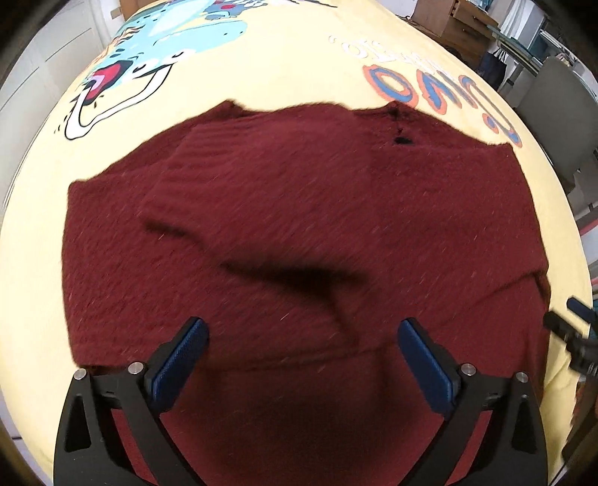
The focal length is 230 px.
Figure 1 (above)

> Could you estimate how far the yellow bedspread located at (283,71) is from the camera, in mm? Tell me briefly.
199 millimeters.
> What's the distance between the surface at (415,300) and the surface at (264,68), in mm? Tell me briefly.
Straight line: 275 millimeters.
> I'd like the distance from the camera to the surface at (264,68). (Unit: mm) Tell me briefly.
Depth: 202 millimeters.
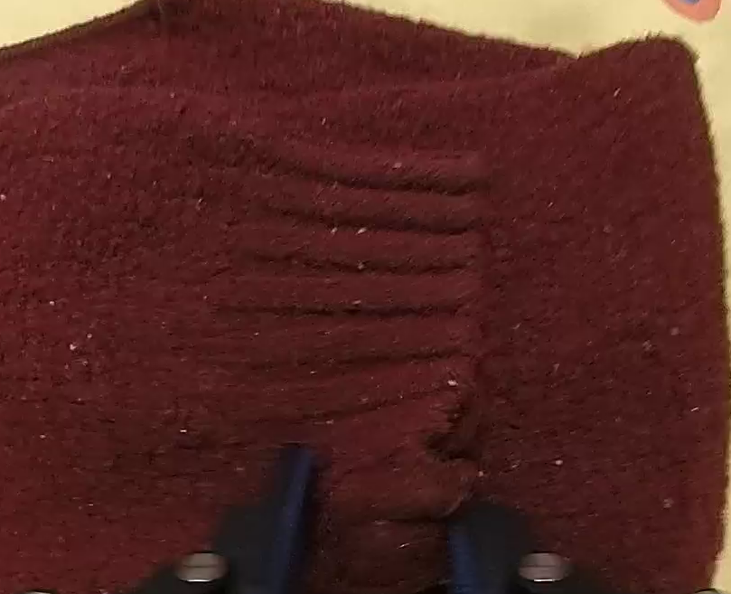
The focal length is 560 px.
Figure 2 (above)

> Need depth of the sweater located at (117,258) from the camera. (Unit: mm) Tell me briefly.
Estimated at 128 millimeters.
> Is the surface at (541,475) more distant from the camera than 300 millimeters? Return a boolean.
False
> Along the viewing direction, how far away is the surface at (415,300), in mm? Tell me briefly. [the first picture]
Depth: 119 millimeters.
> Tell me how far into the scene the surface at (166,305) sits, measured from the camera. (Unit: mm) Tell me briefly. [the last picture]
I'd estimate 124 millimeters.
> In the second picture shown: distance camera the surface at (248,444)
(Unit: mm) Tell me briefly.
The camera is 116 millimeters from the surface at (248,444).
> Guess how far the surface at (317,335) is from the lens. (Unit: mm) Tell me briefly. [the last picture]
Looks like 122 millimeters.
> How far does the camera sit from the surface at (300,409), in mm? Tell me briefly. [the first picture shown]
Somewhere near 97 millimeters.
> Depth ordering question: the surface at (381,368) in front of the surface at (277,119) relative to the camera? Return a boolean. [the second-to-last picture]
True
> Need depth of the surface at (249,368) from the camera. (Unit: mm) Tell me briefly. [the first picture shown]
It's 102 millimeters away.
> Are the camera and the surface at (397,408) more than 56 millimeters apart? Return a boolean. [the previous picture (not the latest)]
True
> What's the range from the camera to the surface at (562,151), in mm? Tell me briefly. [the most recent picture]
Depth: 137 millimeters.
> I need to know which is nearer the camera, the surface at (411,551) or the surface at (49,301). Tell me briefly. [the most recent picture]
Going with the surface at (411,551).
